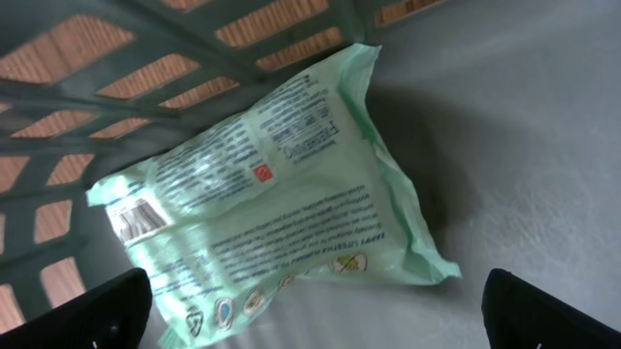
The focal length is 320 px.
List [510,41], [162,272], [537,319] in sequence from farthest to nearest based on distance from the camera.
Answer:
[162,272], [510,41], [537,319]

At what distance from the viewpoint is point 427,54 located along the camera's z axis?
4.24 inches

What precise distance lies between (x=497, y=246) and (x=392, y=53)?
3.16 inches

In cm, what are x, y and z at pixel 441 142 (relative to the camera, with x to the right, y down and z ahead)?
(4.7, -1.2, 11.3)

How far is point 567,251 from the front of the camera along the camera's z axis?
0.365 ft

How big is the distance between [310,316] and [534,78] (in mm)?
124

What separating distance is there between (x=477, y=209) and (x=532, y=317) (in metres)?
0.05

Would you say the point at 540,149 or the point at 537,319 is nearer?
the point at 537,319

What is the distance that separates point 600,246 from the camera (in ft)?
0.36

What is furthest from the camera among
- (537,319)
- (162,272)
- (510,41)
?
(162,272)

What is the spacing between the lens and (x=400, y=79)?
111 millimetres

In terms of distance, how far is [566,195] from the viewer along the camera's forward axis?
0.354 feet

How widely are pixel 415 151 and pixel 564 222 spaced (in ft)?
0.19

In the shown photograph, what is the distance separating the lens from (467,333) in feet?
0.41

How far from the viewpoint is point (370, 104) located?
11.6cm

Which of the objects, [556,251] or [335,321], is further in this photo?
[335,321]

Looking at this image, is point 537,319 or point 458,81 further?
point 458,81

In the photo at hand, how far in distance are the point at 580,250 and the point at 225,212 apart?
0.13 meters

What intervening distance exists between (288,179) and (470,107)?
68 millimetres

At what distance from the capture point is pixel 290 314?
0.457 feet

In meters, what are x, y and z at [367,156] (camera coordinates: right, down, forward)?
(0.018, -0.006, 0.100)

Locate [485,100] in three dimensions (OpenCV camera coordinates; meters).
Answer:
(0.060, -0.026, 0.108)

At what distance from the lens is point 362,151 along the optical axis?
0.10m
